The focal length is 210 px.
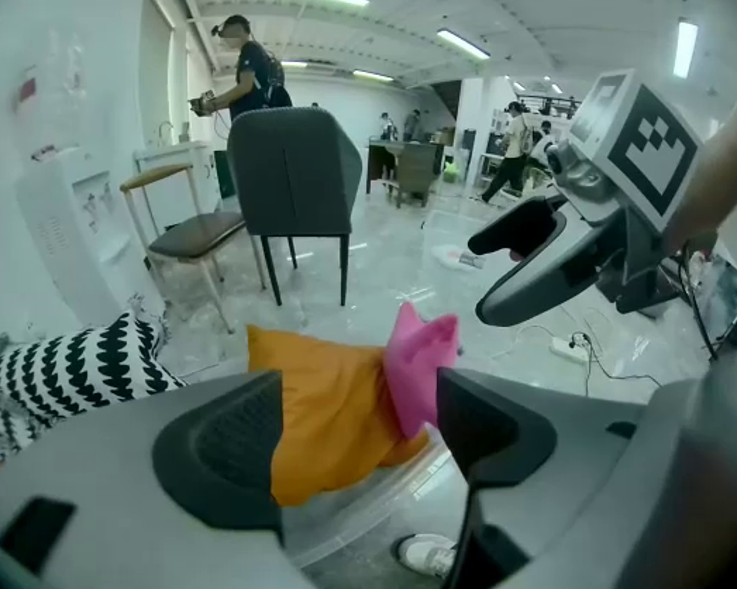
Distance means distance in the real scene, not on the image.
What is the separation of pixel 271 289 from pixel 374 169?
2504 millimetres

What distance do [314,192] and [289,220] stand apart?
0.15 m

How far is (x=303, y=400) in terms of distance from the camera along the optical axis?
42.7 cm

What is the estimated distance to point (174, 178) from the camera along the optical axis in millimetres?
1153

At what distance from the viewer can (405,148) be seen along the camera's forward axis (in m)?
2.08

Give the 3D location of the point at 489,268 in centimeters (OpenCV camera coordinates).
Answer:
(79.3, -15.6, 128.8)

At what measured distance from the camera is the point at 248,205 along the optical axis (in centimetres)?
61.7

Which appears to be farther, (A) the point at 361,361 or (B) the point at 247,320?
(B) the point at 247,320

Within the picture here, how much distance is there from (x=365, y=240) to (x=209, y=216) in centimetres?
117.6

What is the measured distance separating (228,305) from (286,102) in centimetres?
151.5

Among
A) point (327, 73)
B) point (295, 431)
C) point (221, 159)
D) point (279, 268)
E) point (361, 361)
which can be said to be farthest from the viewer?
point (327, 73)

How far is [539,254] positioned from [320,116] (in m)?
0.59

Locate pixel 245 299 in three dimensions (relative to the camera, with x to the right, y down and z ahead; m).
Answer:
(-0.662, 0.039, 1.070)

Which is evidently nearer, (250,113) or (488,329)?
(250,113)

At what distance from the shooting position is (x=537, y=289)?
109 millimetres

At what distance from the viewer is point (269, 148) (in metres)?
0.48

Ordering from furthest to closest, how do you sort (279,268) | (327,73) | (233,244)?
1. (327,73)
2. (233,244)
3. (279,268)

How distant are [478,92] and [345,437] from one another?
22.167 ft

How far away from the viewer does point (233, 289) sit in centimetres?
112.2

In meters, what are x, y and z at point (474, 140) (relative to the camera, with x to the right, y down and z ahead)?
(2.661, -3.744, 4.160)

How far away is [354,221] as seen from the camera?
208.1cm

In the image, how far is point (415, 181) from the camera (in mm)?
2382
